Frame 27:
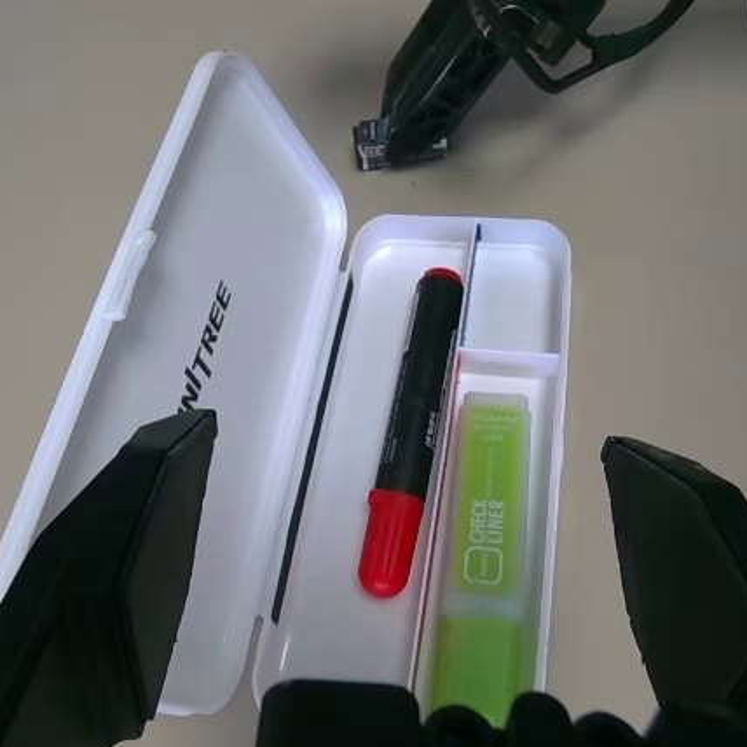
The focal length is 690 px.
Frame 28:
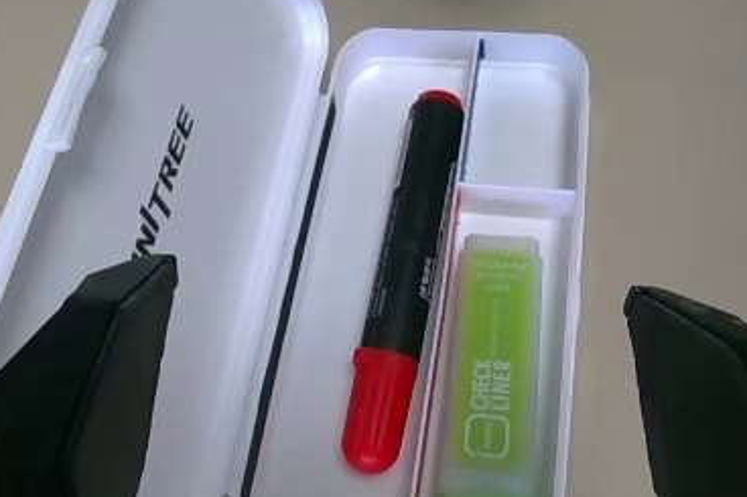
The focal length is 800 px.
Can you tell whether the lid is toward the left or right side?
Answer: left
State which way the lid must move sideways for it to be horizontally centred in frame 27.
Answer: right
